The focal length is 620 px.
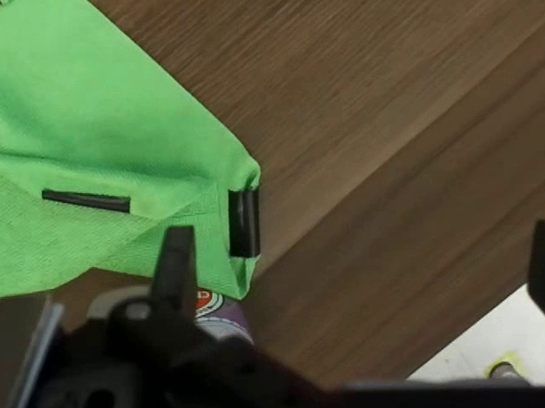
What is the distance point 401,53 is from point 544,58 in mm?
100

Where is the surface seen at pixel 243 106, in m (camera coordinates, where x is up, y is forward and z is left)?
(0.059, 0.372, 0.017)

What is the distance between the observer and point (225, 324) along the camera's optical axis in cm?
37.8

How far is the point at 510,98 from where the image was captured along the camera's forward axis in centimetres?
40.9

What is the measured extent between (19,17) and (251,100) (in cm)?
13.6

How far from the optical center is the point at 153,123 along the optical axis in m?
0.362

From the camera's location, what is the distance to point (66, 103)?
345mm

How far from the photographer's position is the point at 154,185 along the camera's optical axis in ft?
1.146

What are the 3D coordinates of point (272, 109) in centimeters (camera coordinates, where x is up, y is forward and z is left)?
(5.8, 37.7, 0.0)

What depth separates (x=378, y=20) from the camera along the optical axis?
36.8 centimetres

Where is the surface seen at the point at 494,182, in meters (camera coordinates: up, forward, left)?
(0.016, 0.433, -0.155)

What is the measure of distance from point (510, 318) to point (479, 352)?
0.374 ft

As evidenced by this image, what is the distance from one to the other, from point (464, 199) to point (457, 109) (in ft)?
0.221

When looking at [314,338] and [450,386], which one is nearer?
[450,386]

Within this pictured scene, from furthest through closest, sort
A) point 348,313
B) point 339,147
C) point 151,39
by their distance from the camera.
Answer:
point 348,313, point 339,147, point 151,39

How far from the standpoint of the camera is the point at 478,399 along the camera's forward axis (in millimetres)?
97

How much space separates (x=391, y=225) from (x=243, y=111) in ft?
0.445

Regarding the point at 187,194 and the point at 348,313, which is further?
the point at 348,313

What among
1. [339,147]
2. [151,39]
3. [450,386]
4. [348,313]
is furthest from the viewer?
[348,313]

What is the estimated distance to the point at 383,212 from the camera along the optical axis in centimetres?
42.5

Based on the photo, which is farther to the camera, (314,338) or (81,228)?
(314,338)

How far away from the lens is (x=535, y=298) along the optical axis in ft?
0.532

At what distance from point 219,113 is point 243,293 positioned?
12.7cm
